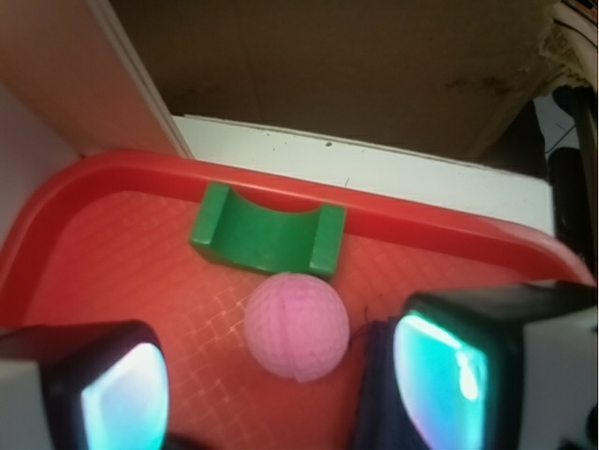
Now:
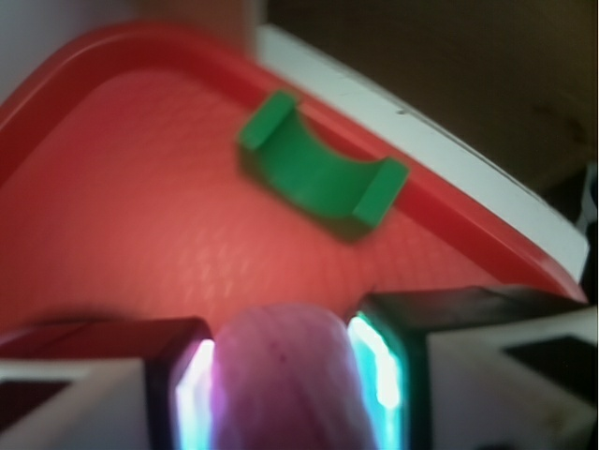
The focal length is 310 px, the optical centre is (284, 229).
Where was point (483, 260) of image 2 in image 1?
[448, 249]
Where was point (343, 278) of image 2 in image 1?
hidden
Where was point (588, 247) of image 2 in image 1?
[550, 188]
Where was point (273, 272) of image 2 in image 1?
hidden
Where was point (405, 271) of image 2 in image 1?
[384, 287]
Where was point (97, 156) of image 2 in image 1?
[84, 293]
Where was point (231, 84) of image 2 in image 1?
[172, 186]
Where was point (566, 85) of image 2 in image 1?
[467, 54]
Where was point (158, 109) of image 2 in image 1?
[120, 231]
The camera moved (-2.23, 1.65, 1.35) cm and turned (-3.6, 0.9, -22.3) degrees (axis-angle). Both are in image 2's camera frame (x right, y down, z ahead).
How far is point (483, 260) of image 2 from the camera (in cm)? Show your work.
Match in image 1: (448, 249)
Lens distortion: too large to triangulate
Depth ≈ 14.4 cm
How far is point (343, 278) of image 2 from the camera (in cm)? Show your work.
Match in image 1: hidden, so can't triangulate
Depth ≈ 14.2 cm
